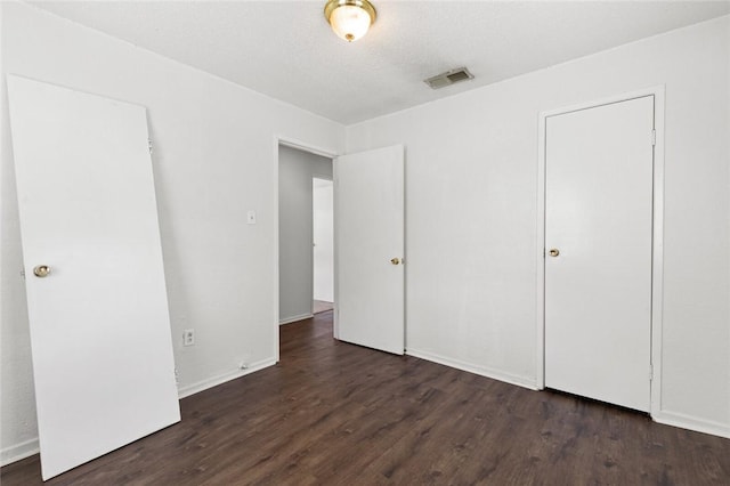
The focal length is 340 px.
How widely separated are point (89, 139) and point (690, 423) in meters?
4.05

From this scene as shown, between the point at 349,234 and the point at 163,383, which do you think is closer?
the point at 163,383

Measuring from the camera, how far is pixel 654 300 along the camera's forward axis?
87.7 inches

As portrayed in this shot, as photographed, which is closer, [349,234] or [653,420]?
[653,420]

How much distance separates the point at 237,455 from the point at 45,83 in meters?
2.34

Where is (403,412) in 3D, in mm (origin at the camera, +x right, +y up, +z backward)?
(261, -1157, -2330)

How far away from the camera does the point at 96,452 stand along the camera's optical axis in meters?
1.87

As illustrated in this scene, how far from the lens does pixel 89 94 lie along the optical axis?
2.09 metres

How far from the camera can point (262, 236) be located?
3.09 meters

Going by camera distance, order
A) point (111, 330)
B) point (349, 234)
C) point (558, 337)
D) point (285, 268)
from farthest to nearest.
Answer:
point (285, 268) → point (349, 234) → point (558, 337) → point (111, 330)

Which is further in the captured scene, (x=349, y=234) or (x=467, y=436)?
(x=349, y=234)

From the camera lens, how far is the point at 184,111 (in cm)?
255

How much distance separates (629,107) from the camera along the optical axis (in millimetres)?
2311

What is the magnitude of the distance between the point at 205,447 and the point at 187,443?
5.3 inches

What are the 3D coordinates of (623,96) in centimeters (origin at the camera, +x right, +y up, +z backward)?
(176, 100, -232)

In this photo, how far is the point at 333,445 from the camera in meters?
1.96

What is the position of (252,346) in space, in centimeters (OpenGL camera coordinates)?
(-99, -91, -301)

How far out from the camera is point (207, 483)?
5.45 feet

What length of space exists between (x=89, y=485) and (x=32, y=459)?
19.7 inches

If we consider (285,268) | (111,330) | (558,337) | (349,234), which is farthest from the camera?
(285,268)

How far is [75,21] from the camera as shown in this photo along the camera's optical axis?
203 cm

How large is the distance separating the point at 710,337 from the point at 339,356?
2.75 metres

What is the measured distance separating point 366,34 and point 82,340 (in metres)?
2.45
